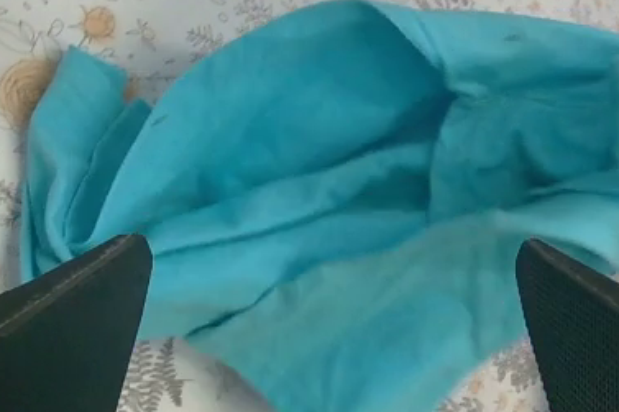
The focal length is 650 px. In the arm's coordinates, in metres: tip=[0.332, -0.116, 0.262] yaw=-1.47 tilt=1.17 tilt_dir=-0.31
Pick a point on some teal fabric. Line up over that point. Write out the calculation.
Teal fabric: at (337, 186)
Where the gripper would land: (7, 253)
Error right in the image ≈ 0.137 m
Error up in the image ≈ 0.037 m
Image right, in the arm's axes = (cos(yaw), sin(yaw)) = (cos(-1.47), sin(-1.47)) = (0.101, -0.995)
Image up, in the arm's axes = (-sin(yaw), cos(yaw)) = (0.995, 0.101)
Move = error right * image right + error up * image up = 0.137 * (0.101, -0.995) + 0.037 * (0.995, 0.101) = (0.051, -0.133) m
New position = tip + move = (0.332, -0.116) + (0.051, -0.133) = (0.383, -0.249) m
Distance to move = sqrt(0.051^2 + (-0.133)^2) = 0.142 m
Lined up before moving (within 0.02 m)? 0.142 >= 0.02, so no
